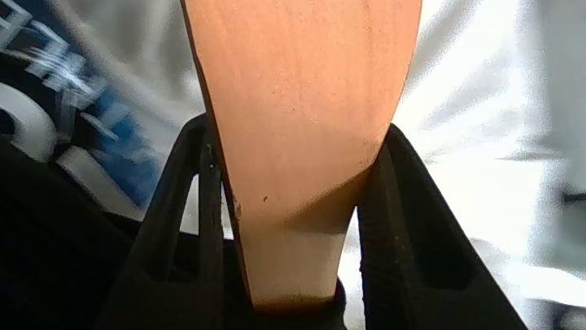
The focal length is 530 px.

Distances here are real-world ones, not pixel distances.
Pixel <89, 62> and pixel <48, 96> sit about 0.8 inches from each other.
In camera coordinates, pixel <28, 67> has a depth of 7.4 inches.
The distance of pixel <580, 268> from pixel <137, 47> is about 16.6 inches.
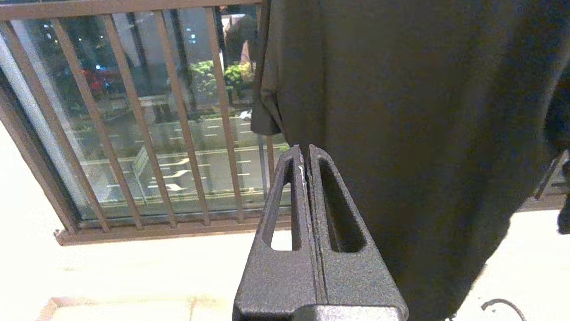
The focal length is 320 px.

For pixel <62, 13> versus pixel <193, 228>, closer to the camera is pixel <62, 13>.
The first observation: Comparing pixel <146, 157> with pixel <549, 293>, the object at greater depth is pixel <549, 293>.
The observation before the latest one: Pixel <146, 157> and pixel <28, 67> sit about 2.3 inches from each other.
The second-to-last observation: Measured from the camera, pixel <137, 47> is 7.9 inches away.
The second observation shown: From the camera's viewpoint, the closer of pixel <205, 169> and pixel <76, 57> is pixel <76, 57>.
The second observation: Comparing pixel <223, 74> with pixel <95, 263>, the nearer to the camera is pixel <223, 74>.
